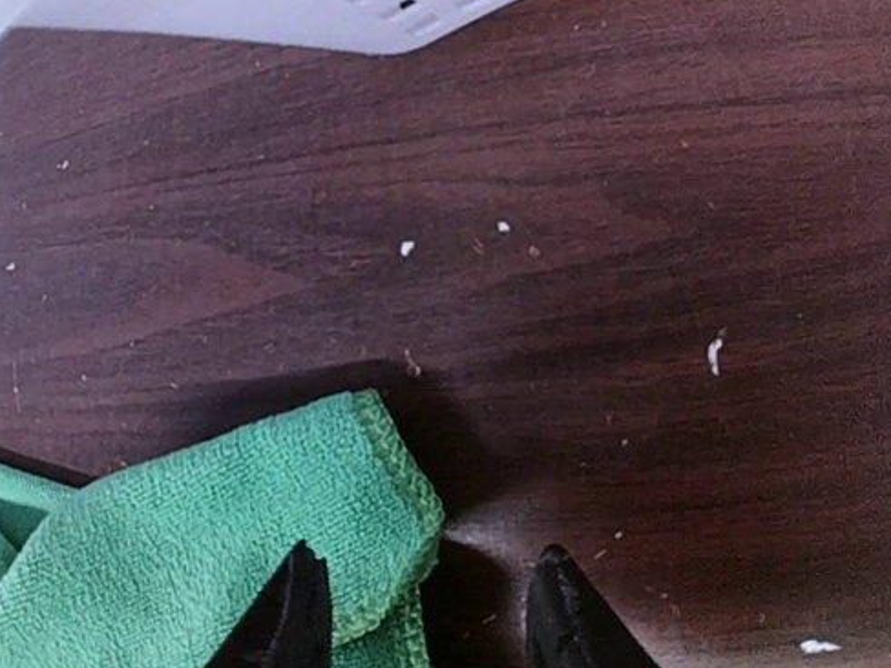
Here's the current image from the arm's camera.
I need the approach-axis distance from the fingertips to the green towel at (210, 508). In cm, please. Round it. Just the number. 2
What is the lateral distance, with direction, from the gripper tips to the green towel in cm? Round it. 4 to the left
